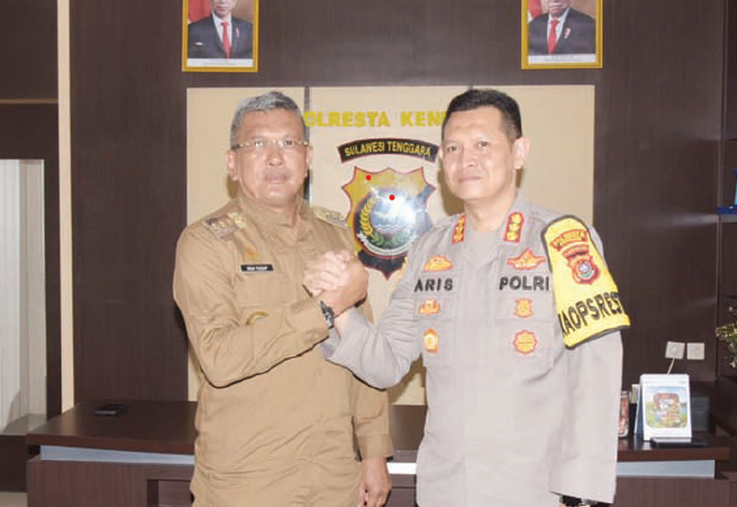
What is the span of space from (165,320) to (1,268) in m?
1.18

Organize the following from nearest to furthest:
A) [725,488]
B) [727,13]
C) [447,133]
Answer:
[447,133]
[725,488]
[727,13]

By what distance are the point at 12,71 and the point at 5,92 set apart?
12 cm

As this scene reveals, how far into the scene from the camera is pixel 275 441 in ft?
6.14

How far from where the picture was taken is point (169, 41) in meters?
3.94

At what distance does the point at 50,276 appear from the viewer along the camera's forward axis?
14.2 feet

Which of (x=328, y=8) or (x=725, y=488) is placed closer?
(x=725, y=488)

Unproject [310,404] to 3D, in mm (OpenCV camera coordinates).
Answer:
(-149, 385, 1913)

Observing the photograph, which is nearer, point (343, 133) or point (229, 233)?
point (229, 233)

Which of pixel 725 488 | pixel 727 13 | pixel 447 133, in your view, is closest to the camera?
pixel 447 133

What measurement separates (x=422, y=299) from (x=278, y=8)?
263 cm

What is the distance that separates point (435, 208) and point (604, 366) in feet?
8.14

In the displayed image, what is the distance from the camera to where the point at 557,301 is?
1.54 metres

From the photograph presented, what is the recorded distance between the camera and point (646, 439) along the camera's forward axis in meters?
2.50

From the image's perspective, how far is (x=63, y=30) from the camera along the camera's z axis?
3.97 metres

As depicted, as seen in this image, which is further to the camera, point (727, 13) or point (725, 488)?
point (727, 13)

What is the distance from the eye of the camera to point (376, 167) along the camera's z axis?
3.92m

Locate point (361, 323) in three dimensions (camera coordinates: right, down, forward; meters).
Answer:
(-0.02, 0.17, 1.79)

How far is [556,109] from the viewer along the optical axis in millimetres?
3836

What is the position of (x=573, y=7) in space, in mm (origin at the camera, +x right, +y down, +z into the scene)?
(1029, -1239, 3815)

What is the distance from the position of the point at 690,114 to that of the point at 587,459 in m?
2.89

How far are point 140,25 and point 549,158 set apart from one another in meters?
2.24

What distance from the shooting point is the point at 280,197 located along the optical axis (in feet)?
6.57
